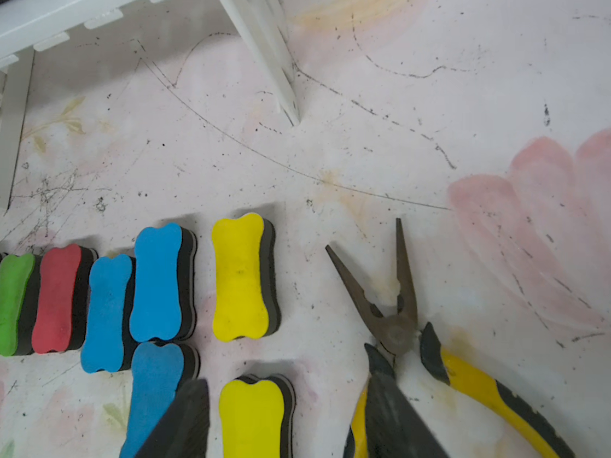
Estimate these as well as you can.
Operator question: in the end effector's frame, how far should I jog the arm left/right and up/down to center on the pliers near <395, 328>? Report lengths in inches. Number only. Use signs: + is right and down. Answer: [2.3, 2.5]
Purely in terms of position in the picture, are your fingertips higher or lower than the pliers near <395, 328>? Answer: lower
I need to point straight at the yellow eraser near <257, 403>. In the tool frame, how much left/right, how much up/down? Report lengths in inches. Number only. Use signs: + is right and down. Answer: [-0.6, 4.0]
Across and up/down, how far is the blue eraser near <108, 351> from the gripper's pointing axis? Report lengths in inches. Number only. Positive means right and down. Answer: [-4.6, 4.3]
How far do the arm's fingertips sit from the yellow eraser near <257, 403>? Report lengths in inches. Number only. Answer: 4.8
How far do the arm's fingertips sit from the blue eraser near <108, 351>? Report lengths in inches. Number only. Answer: 7.6
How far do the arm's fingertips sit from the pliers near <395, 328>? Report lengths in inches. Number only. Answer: 4.7
